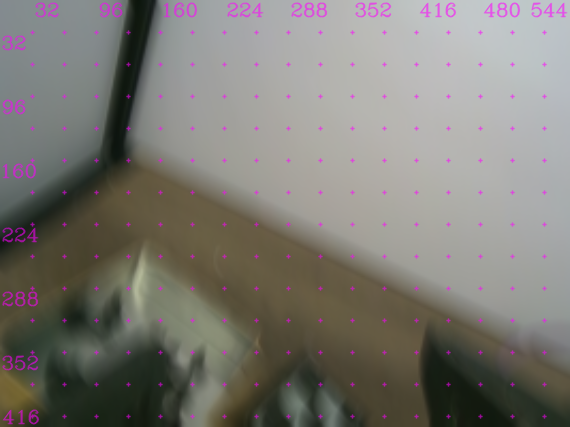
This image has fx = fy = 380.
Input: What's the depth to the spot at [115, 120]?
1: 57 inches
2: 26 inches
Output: 2
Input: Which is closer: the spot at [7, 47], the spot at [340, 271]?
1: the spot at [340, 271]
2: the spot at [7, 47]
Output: 2
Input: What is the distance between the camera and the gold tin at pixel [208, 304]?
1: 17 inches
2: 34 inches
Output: 1
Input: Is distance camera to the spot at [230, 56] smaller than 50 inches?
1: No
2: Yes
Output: 2
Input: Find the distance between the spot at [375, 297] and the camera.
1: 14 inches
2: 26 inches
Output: 2
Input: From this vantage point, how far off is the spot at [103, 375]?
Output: 3 inches
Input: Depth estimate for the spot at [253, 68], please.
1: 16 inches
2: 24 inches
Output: 2
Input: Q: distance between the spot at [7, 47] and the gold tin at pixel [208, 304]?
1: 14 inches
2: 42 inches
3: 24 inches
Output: 1
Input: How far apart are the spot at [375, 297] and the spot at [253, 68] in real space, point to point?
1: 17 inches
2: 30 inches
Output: 1
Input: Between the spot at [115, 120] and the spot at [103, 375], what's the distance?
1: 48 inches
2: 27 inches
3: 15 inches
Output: 2
